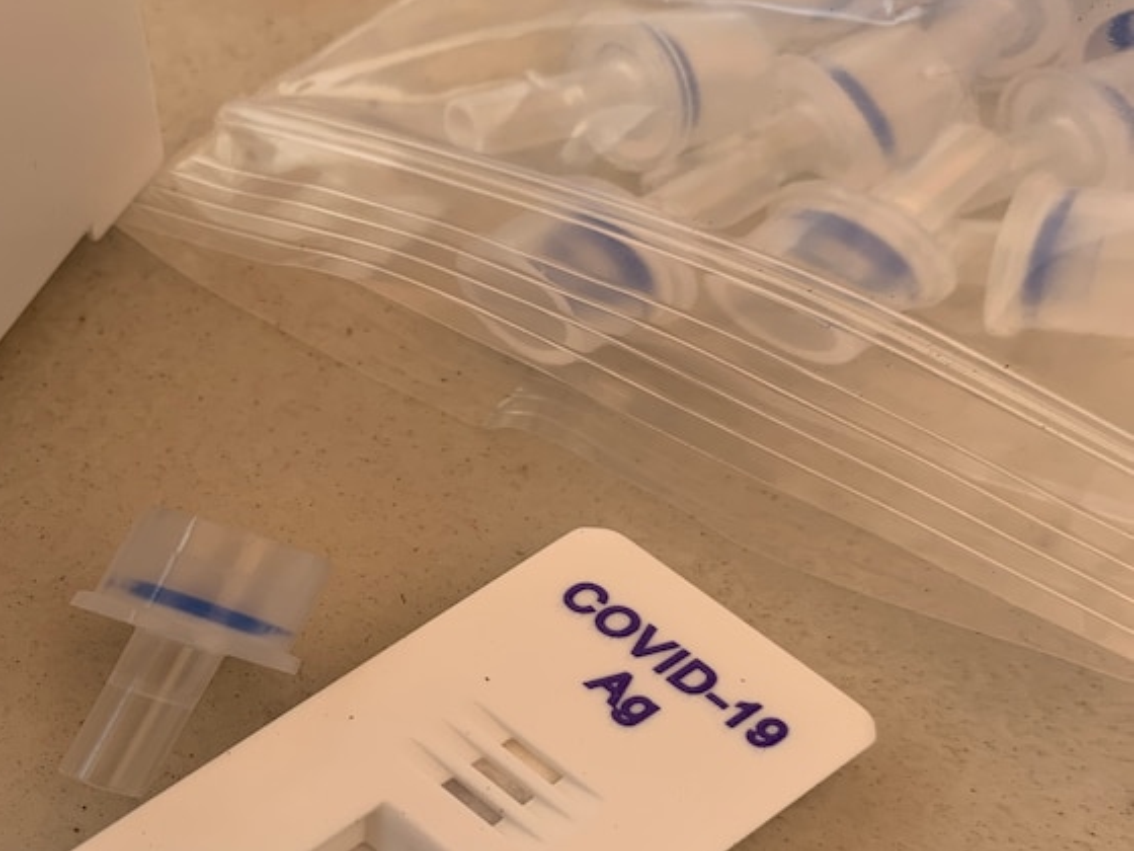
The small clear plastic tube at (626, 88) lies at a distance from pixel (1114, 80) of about 0.03 m.
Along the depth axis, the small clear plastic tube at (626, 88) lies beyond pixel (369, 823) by 0.03 m.
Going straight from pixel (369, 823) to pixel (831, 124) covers 0.06 m.
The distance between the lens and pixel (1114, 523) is 0.15 m.
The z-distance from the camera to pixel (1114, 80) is 0.16 m.
